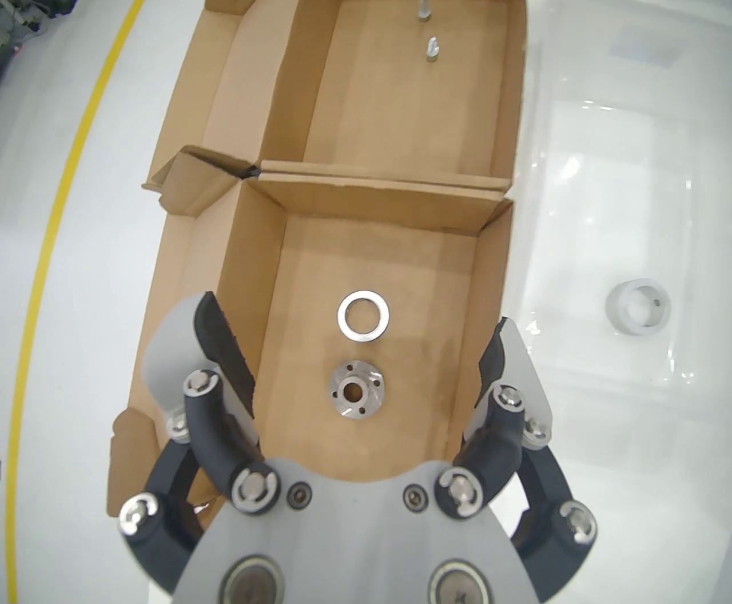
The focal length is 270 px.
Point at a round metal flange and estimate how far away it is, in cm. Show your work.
Pixel: (357, 382)
Edge pixels: (356, 360), (356, 419)
Apparent span = 419 - 360 = 59 px
Real span: about 5.6 cm
Distance = focal length * real span / apparent span = 270 * 5.6 / 59 = 25.6 cm
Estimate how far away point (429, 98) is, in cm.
28.7
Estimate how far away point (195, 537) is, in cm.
6.3
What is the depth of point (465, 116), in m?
0.278
